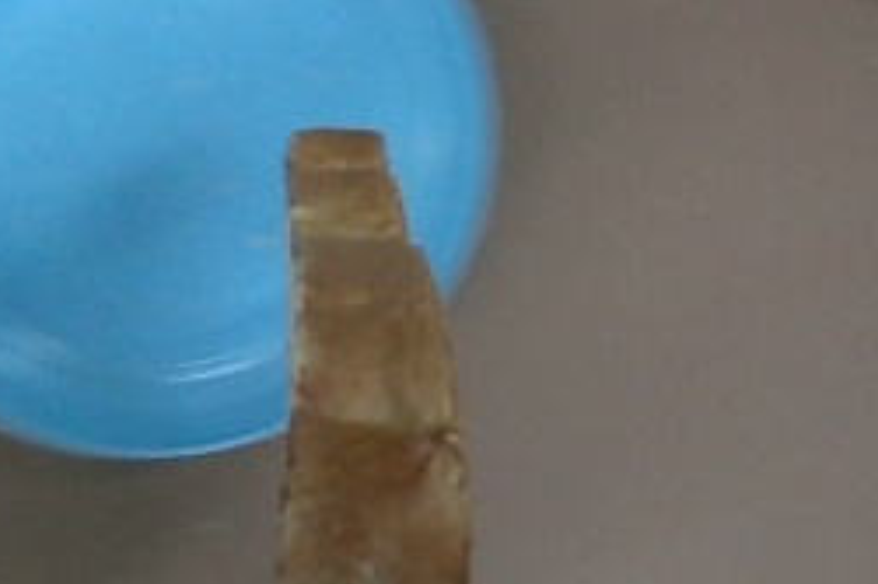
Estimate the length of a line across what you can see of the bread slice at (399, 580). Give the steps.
Actual span: about 1.7 cm
Edge pixels: (278, 580), (466, 580)
Apparent span = 466 - 278 = 188 px
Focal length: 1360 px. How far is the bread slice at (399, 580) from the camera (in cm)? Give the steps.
Distance = focal length * actual span / apparent span = 1360 * 1.7 / 188 = 12.3 cm
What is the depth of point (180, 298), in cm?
44.5
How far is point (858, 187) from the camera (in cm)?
53.8
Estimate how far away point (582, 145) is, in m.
0.490
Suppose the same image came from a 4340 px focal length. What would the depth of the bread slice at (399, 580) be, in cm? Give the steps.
Distance = focal length * actual span / apparent span = 4340 * 1.7 / 188 = 39.2 cm
